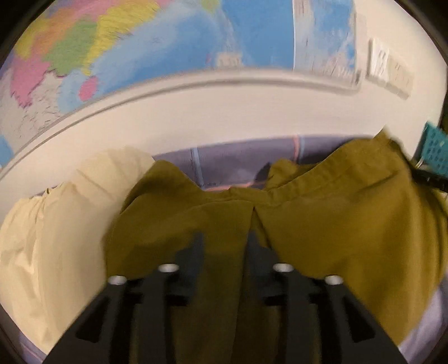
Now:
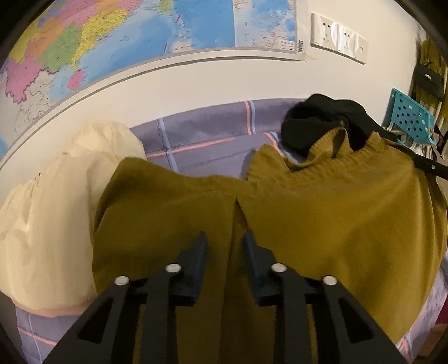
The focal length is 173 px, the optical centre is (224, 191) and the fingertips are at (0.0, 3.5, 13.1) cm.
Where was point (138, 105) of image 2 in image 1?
[167, 129]
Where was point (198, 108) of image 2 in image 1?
[241, 141]
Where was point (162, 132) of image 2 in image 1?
[196, 167]
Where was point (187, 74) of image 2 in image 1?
[232, 97]
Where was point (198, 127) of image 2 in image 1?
[239, 165]
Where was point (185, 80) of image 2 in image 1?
[229, 104]
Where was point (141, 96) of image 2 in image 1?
[172, 118]
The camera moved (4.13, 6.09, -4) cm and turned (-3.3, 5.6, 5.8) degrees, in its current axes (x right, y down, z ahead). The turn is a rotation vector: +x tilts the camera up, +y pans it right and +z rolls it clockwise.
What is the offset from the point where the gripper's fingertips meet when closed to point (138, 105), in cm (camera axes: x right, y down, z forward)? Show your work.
Same point in image 1: (167, 129)
Lens distortion: too large to triangulate
Depth: about 24.9 cm
Right of the camera: about -15.2 cm
Down from the camera: about -15.1 cm
From the fingertips = (right, down, depth) - fingertips = (-15.2, -15.1, 24.9) - (0.0, 3.5, 13.1) = (-15.2, -18.6, 11.8) cm
Between the fingers? no
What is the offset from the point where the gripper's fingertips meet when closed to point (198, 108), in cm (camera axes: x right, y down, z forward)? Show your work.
Same point in image 1: (241, 141)
Lens distortion: too large to triangulate
Depth: about 29.4 cm
Right of the camera: about -4.8 cm
Down from the camera: about -15.4 cm
From the fingertips = (right, down, depth) - fingertips = (-4.8, -15.4, 29.4) - (0.0, 3.5, 13.1) = (-4.8, -18.9, 16.3) cm
Between the fingers? no
